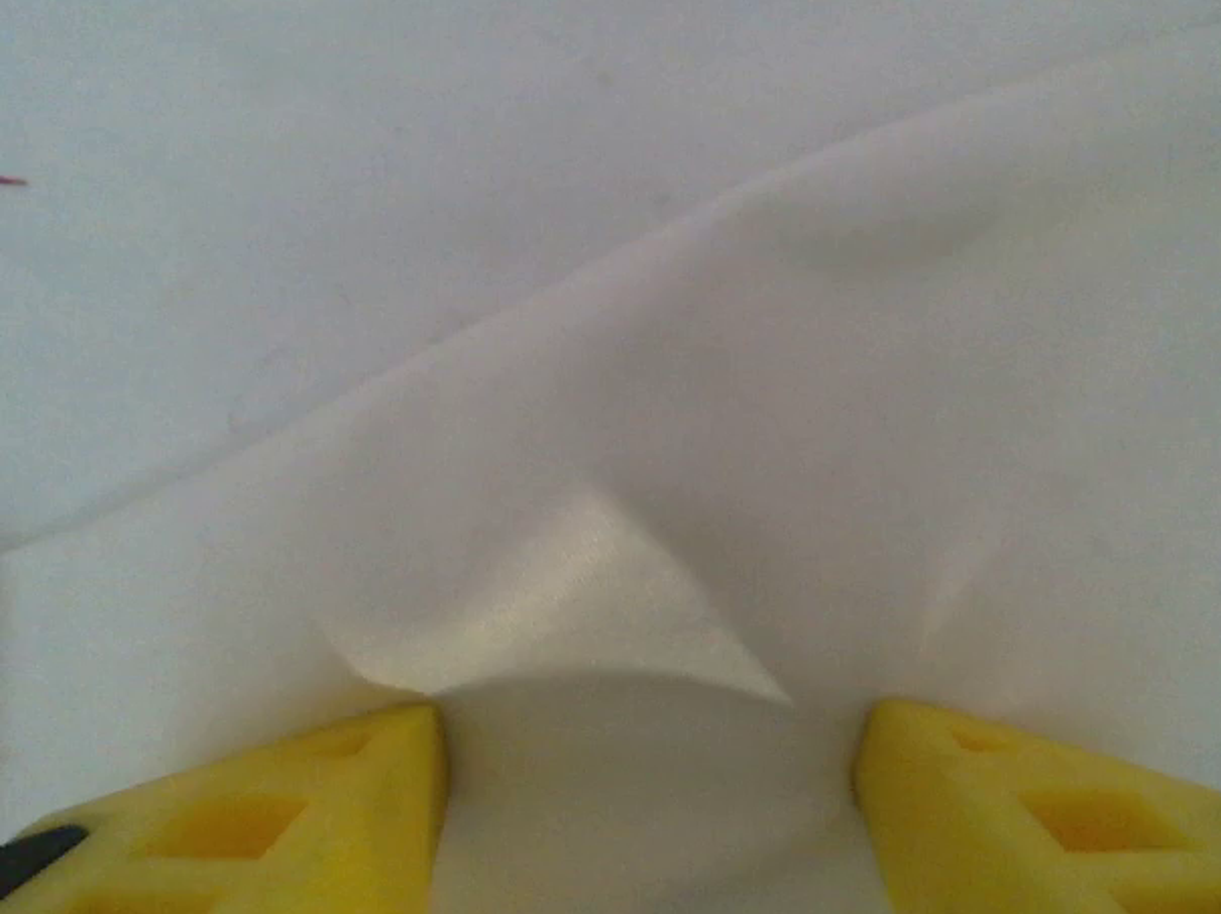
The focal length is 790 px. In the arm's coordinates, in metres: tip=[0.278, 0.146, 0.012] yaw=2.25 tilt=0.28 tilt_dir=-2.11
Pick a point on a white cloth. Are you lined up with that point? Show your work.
White cloth: pixel (921, 420)
Where the gripper would land: (657, 740)
Offset right in the picture ~ 0.028 m
Offset up in the picture ~ 0.038 m
Picture right, in the arm's axes = (cos(yaw), sin(yaw)) = (cos(2.25), sin(2.25)) = (-0.628, 0.778)
Picture up, in the arm's axes = (-sin(yaw), cos(yaw)) = (-0.778, -0.628)
Move = offset right * picture right + offset up * picture up = 0.028 * (-0.628, 0.778) + 0.038 * (-0.778, -0.628) = (-0.047, -0.002) m
Goal = tip + move = (0.278, 0.146) + (-0.047, -0.002) = (0.231, 0.144) m
Distance to move = sqrt((-0.047)**2 + (-0.002)**2) = 0.047 m
Lined up (within 0.02 m)? 0.047 >= 0.02, so no
